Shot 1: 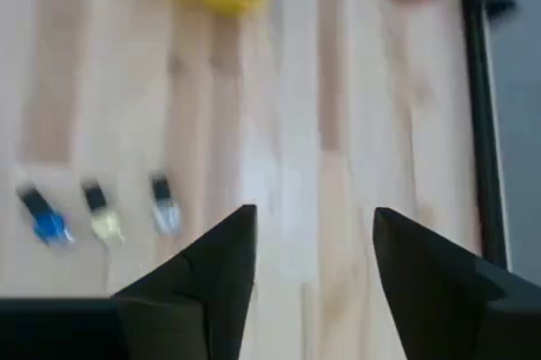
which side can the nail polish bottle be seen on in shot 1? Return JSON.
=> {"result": "left"}
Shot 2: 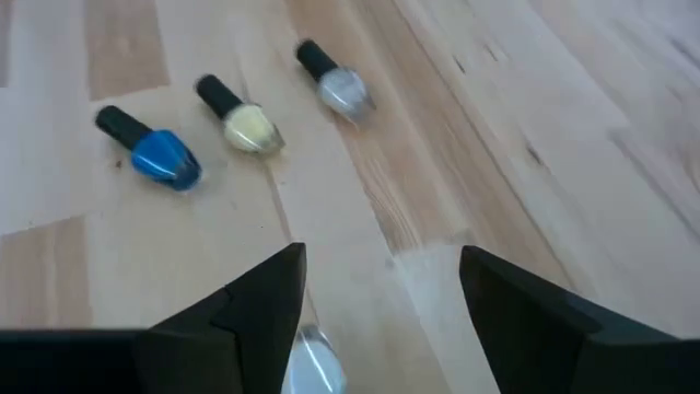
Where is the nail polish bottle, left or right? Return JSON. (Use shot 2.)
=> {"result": "left"}
